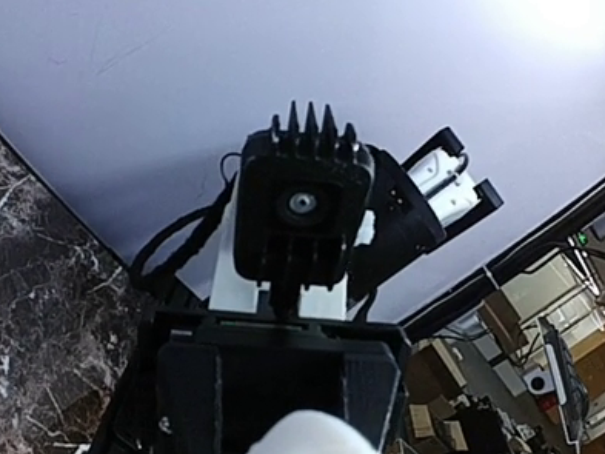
Prompt: Distance of the surface at (36, 51) from the lens?
Response: Around 61.8 cm

Prompt: I need the actual distance from the surface at (594, 97) to the surface at (165, 106), not the on-screen one.
Response: Around 56.7 cm

Prompt: What's the camera depth reading for the surface at (373, 339)?
Response: Around 19.9 cm

